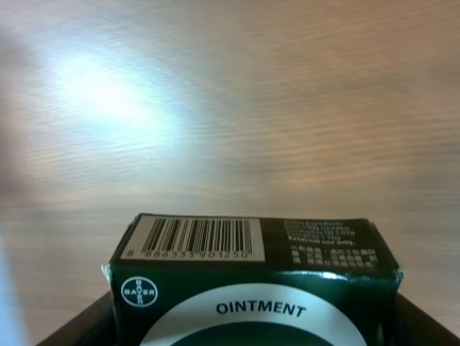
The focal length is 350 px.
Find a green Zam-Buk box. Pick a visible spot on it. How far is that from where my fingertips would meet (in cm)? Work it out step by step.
Where the fingertips would meet: at (261, 298), depth ≈ 9.5 cm
Green Zam-Buk box: at (242, 290), depth ≈ 7.1 cm
Forward = object depth - fingertip depth = 7.1 - 9.5 = -2.4 cm
Right of the fingertips ≈ -0.4 cm
Down from the fingertips ≈ -1.0 cm
Total distance = √(forward² + right² + down²) = √((-2.4)² + (-0.4)² + (-1.0)²) = 2.6 cm
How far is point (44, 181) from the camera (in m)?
0.251
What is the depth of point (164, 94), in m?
0.203
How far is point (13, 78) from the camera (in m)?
0.240
